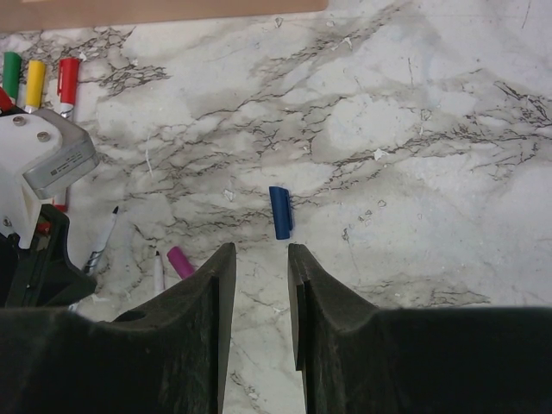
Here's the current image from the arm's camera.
Were the green-end pen at (14, 65) exchanged with an item placed at the very middle of the picture, in which direction, right or left, would the green-end pen at (14, 65) be carried? right
If I want to set a napkin beside the purple cap at (183, 266) on the side away from the green-end pen at (14, 65), which side of the purple cap at (183, 266) is that in the image, left or right? right
If only the left half of the picture were blacked out, would the purple cap at (183, 266) be mostly blacked out too? yes
Does nudging the blue cap at (280, 200) on its left side, as the camera sees it, move it closer or farther, relative to the yellow-end pen at (37, 68)? farther
If a sideways scanning beam hits the blue cap at (280, 200) after the yellow-end pen at (37, 68), is it travelling toward the right or left? right
